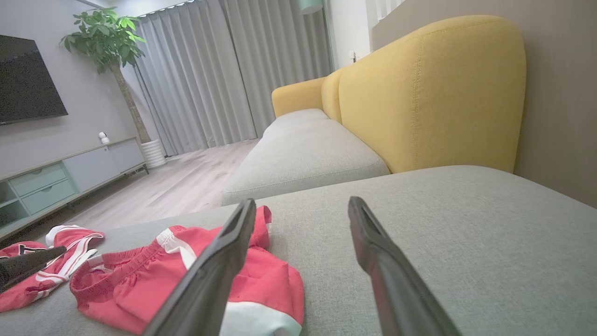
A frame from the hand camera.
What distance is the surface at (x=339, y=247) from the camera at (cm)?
30.2
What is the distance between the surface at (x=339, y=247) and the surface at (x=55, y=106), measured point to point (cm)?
322.4
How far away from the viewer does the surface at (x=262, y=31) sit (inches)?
132.6
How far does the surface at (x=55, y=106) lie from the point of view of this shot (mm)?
2172
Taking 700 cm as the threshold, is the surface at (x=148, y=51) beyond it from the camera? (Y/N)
N
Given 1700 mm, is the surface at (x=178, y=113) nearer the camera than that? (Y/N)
N
